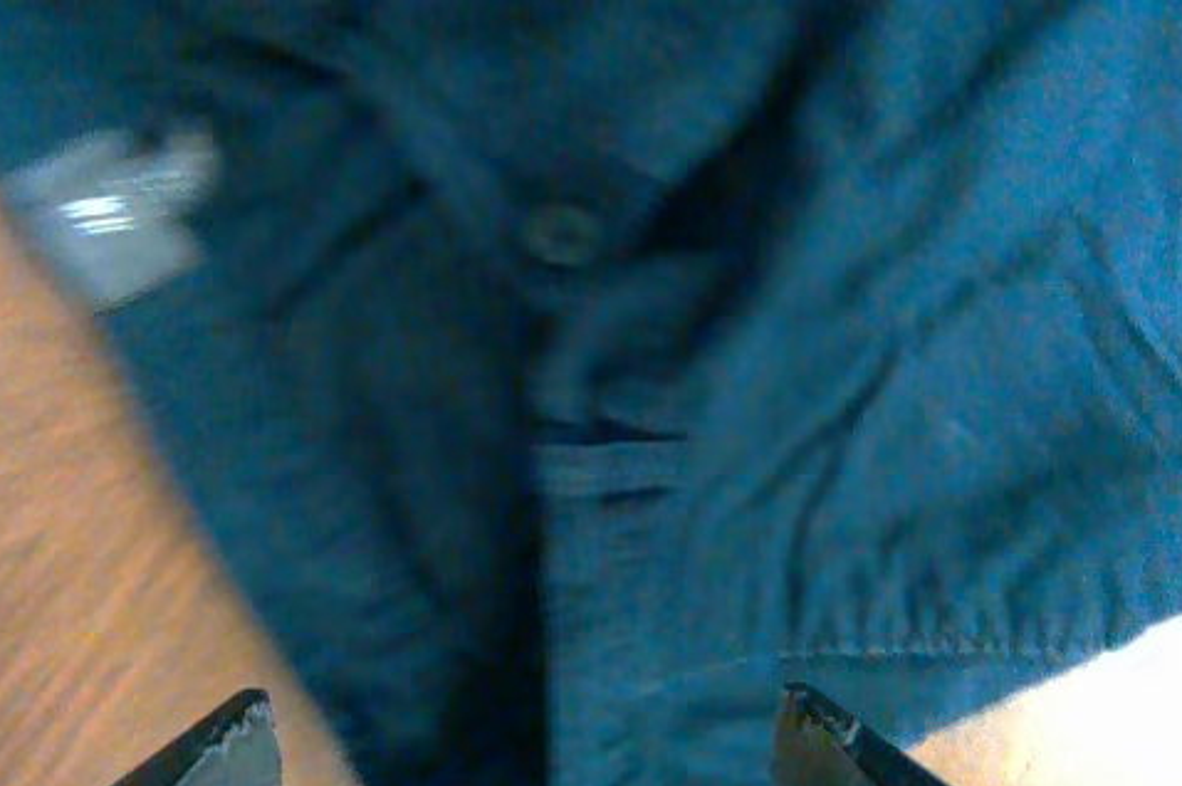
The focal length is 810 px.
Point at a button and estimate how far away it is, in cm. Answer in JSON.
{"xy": [565, 233], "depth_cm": 21.9}
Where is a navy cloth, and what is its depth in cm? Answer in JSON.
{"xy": [730, 354], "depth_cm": 21.7}
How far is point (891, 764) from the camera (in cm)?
7.2
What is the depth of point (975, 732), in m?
0.248
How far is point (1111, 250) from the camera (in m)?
0.240
